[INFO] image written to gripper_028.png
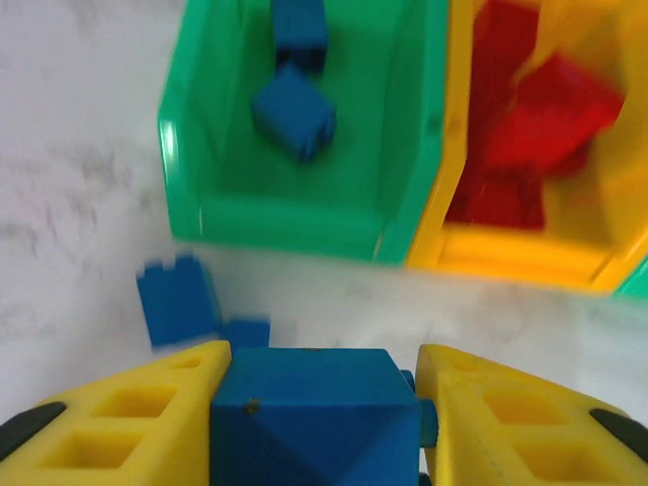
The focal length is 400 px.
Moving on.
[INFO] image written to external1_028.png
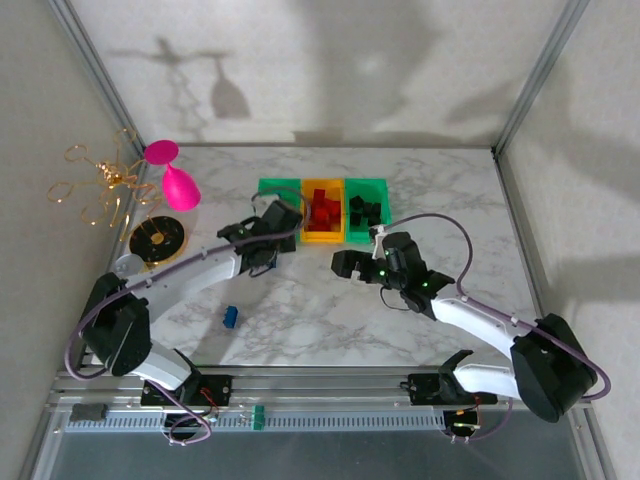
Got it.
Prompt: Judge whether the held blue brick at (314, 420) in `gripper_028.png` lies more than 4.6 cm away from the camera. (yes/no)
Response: Yes

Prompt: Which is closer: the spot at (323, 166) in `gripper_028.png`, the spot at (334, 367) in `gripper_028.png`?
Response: The spot at (334, 367) in `gripper_028.png`

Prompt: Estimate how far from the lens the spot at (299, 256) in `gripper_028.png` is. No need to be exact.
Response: 24 cm

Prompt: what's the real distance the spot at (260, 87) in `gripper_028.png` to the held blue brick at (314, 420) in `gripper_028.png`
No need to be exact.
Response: 22 cm

